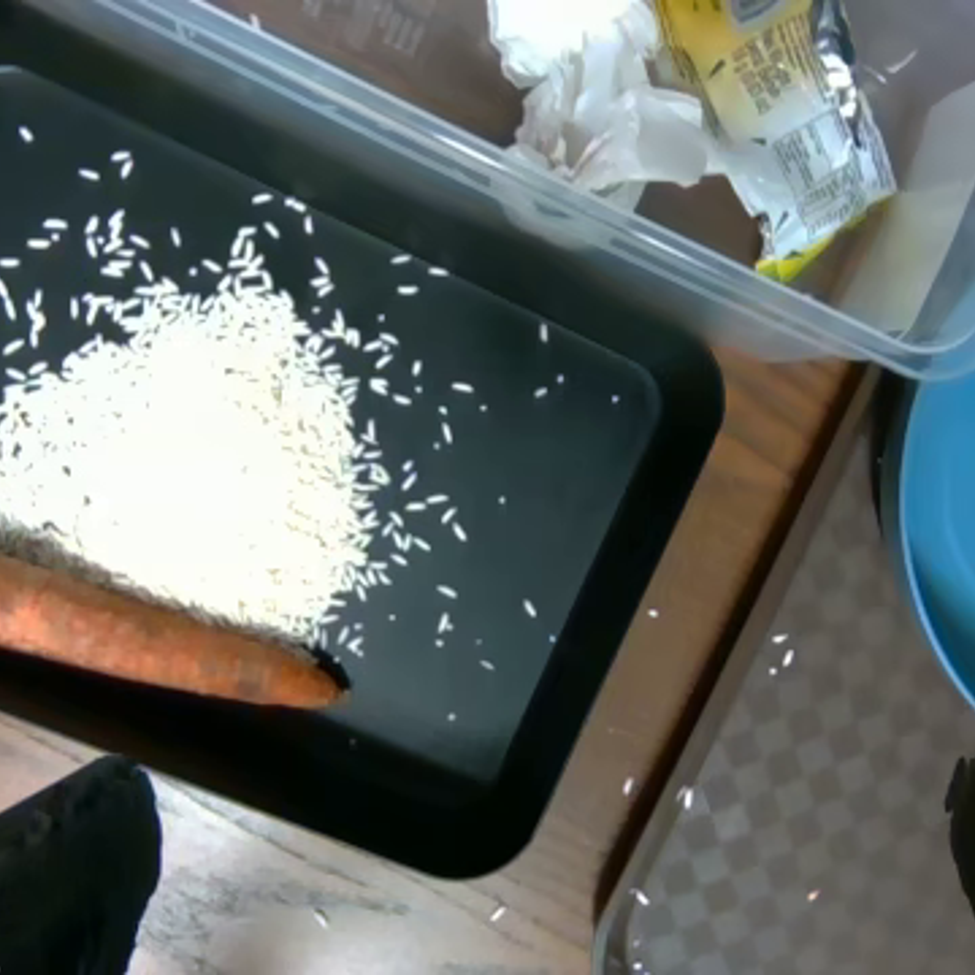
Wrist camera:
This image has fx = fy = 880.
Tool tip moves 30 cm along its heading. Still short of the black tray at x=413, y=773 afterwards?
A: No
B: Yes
A: No

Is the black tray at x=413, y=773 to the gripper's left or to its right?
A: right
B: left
B: left

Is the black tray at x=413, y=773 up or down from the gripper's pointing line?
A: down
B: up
A: down

